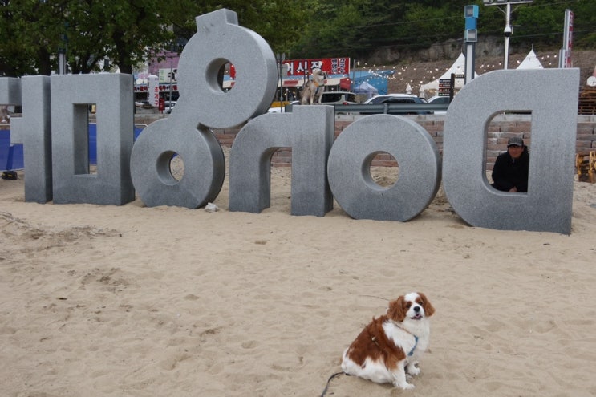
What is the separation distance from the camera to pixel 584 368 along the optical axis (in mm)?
3902

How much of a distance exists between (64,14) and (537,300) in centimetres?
1704

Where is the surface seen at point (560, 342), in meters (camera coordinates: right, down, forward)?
(1.75, 0.97, 4.30)

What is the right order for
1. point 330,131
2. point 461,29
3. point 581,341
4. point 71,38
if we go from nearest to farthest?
1. point 581,341
2. point 330,131
3. point 71,38
4. point 461,29

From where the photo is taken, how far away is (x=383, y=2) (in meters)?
60.6

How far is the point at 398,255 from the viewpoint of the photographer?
650cm

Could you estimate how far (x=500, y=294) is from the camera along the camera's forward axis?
5312 mm

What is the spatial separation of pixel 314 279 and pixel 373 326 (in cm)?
207

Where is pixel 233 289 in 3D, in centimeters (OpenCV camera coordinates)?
(-54, 76, 539)

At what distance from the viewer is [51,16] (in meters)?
17.9

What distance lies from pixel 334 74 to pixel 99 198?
3003 centimetres

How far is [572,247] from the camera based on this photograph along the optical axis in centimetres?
679

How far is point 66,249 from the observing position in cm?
661

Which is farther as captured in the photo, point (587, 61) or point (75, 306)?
point (587, 61)

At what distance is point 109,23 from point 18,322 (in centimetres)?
1465

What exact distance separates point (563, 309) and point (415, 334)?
6.49 ft

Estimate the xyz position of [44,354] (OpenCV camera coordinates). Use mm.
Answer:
(-1614, 991, 4098)

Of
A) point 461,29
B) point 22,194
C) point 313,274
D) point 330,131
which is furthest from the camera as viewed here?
point 461,29

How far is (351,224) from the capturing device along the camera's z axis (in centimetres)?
795

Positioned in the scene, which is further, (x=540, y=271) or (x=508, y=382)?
(x=540, y=271)

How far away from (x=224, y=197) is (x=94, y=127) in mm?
5393

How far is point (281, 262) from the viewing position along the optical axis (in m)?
6.23

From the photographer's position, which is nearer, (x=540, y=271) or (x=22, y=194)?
(x=540, y=271)
